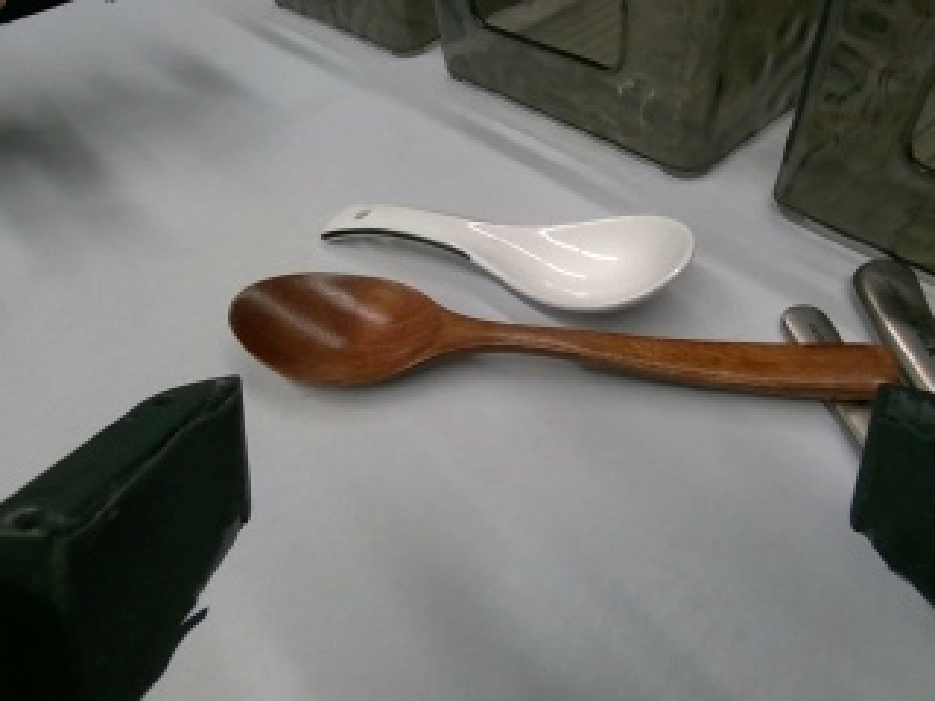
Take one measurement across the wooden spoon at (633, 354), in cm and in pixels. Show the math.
Actual size: about 18.1 cm
Edge pixels: (228, 321), (892, 376)
Apparent size = sqrt((892 - 228)^2 + (376 - 321)^2) = 666 px
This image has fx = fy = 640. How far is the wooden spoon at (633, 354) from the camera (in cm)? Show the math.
Distance = focal length * actual size / apparent size = 640 * 18.1 / 666 = 17.4 cm
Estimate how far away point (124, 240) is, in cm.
25.7
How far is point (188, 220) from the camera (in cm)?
26.0
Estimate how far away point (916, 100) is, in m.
0.161
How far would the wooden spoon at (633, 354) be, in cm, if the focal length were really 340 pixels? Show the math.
Distance = focal length * actual size / apparent size = 340 * 18.1 / 666 = 9.2 cm
